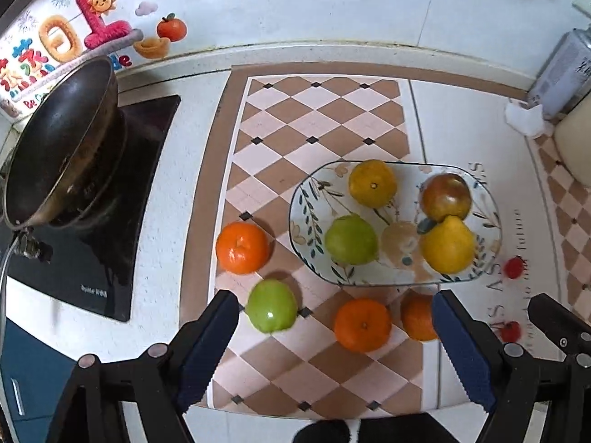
Q: Fingers open to 3.9 inches. Is the green fruit located at (352,243) narrow enough for them?
A: Yes
Q: For the yellow pear-shaped fruit located at (448,245), the stationary target, which direction must the red apple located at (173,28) be moved horizontally in the image?
A: Right
Q: What vertical direction in the picture is the red apple from the yellow pear-shaped fruit located at (448,245), up or down?
A: Up
Q: Where the yellow pear-shaped fruit located at (448,245) is the reference, is the green fruit located at (352,243) right or left of it in the photo?
A: Left
Q: For reaching the green fruit located at (352,243), does the red apple go up or down in the picture?
A: Down
